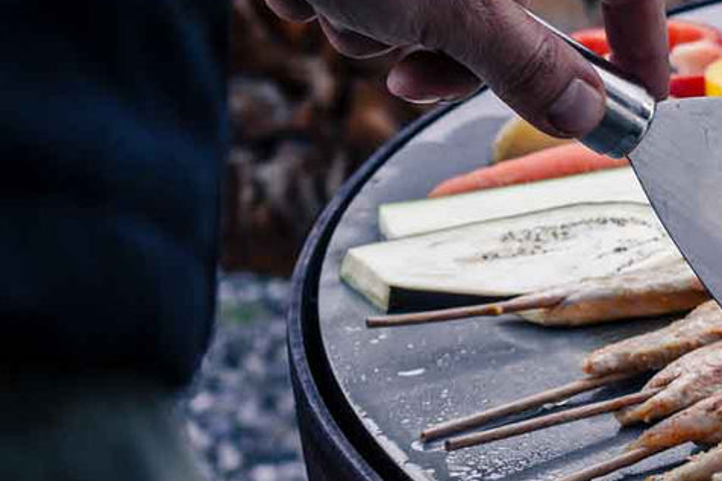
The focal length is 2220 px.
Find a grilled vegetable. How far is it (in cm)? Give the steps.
Pixel: (508, 254)
Edge pixels: (342, 278), (663, 232)
Apparent size = sqrt((663 - 342)^2 + (278 - 232)^2) = 324 px
Actual size ≈ 14.2 cm
Depth = focal length * actual size / apparent size = 2220 * 14.2 / 324 = 97.3 cm
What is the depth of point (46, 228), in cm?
48.3
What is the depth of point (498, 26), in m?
0.782
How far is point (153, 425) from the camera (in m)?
0.495
